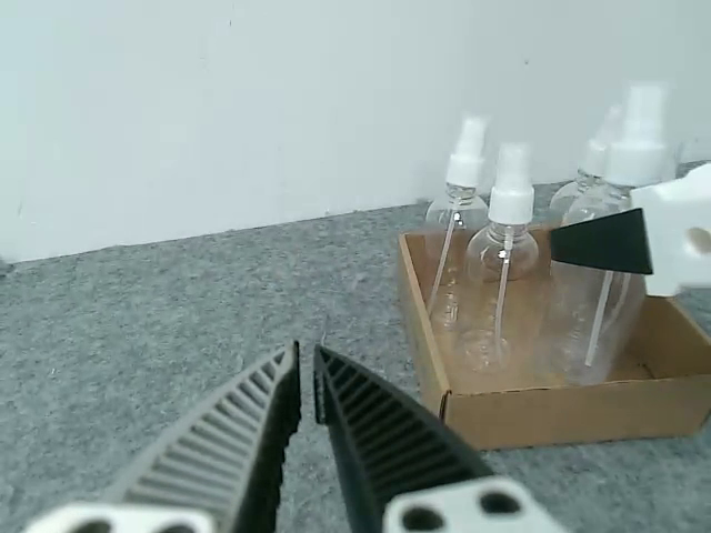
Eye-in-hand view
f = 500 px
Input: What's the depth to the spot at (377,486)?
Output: Approximately 0.083 m.
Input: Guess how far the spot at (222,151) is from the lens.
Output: Approximately 0.503 m.
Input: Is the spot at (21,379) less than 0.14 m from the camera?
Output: No.
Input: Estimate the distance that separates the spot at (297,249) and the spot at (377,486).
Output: Approximately 0.362 m.
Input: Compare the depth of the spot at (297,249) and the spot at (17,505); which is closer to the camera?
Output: The spot at (17,505).
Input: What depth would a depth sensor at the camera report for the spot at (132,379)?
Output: Approximately 0.328 m.
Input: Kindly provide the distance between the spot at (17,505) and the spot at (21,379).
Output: Approximately 0.094 m.
